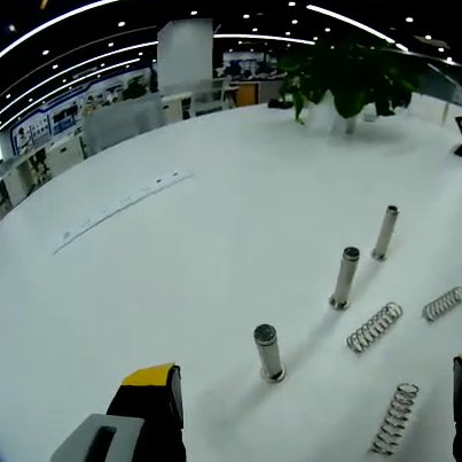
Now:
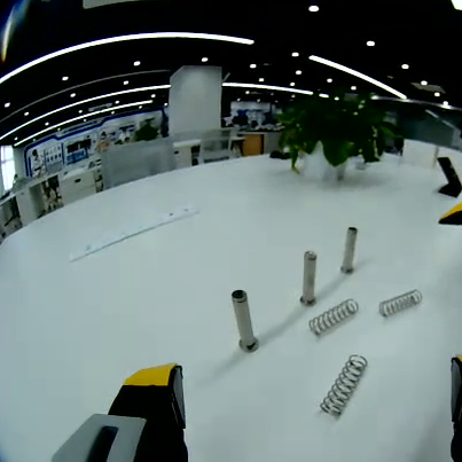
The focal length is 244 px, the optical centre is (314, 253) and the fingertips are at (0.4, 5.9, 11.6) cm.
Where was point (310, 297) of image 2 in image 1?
[343, 299]
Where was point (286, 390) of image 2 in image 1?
[328, 432]
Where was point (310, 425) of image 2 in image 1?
out of view
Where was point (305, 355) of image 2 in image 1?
[346, 384]
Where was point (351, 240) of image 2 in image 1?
[390, 222]
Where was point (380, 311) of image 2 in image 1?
[423, 314]
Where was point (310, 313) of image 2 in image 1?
[343, 321]
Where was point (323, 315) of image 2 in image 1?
[363, 328]
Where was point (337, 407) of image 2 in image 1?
[390, 448]
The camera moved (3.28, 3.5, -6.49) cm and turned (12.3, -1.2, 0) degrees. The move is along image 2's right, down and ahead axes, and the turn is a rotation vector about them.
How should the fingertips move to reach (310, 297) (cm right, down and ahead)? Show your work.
In image 1: (343, 299)
Lens distortion: small
Without the rotation = (343, 299) rotated by (-12.3, 1.2, 0) degrees = (350, 357)
Shift in y = 357 - 297 = 60 px
Pixels from centre = 357 - 253 = 104 px
Depth = (focal length * move down - pixels from centre * move ahead) / shift = (244 * 3.5 - 104 * (-6.49)) / 60 = (854 - (-674.96)) / 60 = 1528.96 / 60 = 25.5 cm
Right of the camera = (x - centre x) * depth / focal length = (310 - 314) * 25.5 / 244 = -0.4 cm
Down from the camera = (y - centre y) * depth / focal length = (297 - 253) * 25.5 / 244 = 4.6 cm
From the fingertips = (right, down, depth) - fingertips = (-0.4, 4.6, 25.5) - (0.4, 5.9, 11.6) = (-0.8, -1.3, 13.9) cm
Is that point where the fingertips would close? no
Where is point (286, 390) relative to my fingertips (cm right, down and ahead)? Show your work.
In image 1: (328, 432)
Lens distortion: too large to triangulate
Estimated depth: about 16.5 cm
Right of the camera: about -2.1 cm
Down from the camera: about 10.5 cm
From the fingertips = (right, down, depth) - fingertips = (-2.1, 10.5, 16.5) - (0.4, 5.9, 11.6) = (-2.5, 4.6, 4.9) cm
Is that point where the fingertips would close? no
